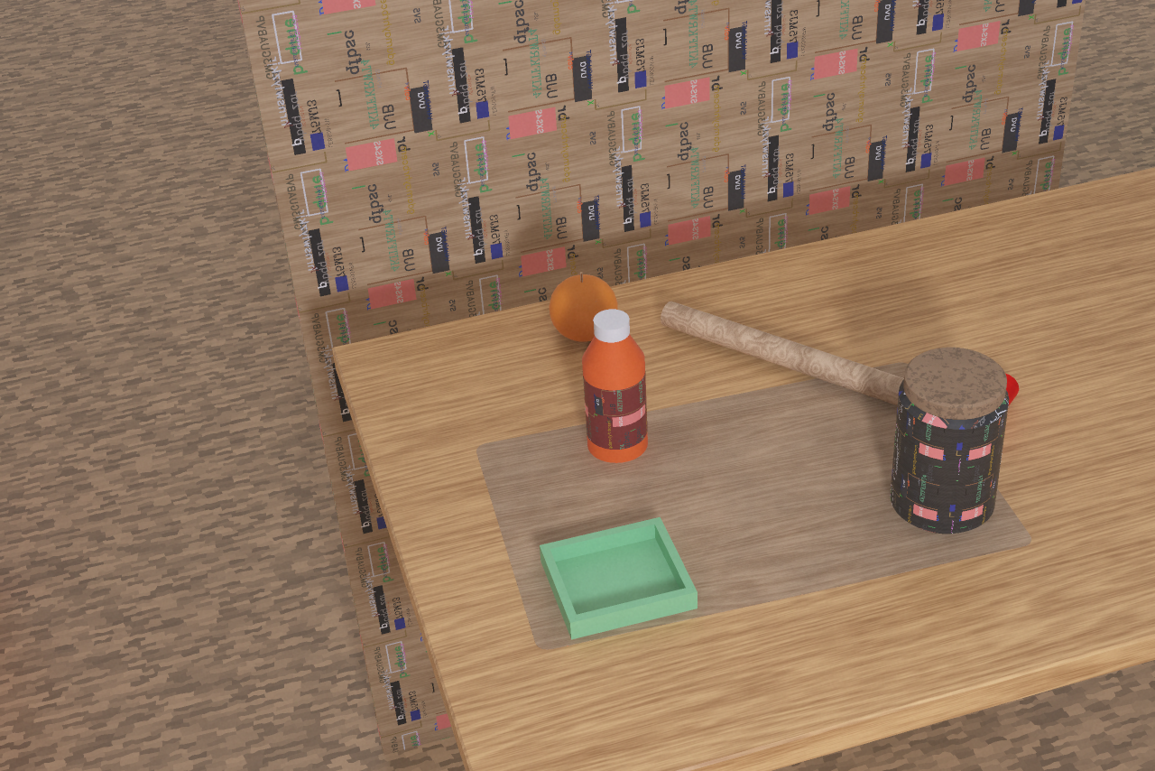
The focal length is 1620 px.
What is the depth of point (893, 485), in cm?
132.6
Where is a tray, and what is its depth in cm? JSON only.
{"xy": [617, 578], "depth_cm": 129.2}
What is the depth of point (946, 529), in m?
1.305
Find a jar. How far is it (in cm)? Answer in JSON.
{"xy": [948, 440], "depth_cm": 125.0}
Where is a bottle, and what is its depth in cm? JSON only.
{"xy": [614, 390], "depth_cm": 136.2}
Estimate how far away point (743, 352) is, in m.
1.518
